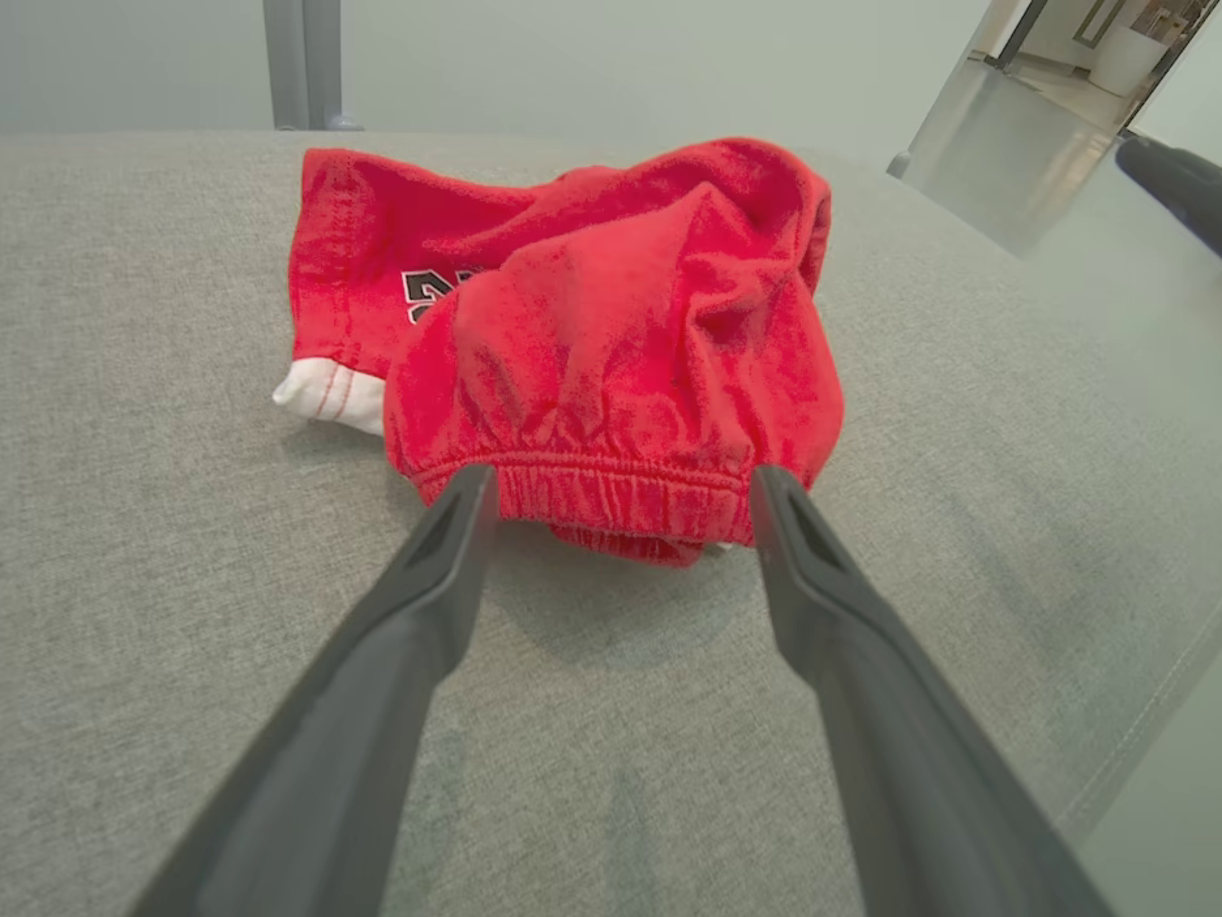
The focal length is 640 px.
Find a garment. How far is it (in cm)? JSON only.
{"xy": [605, 328], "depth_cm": 15.6}
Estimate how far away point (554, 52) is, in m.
0.707
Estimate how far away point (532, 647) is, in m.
0.184
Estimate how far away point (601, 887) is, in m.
0.155
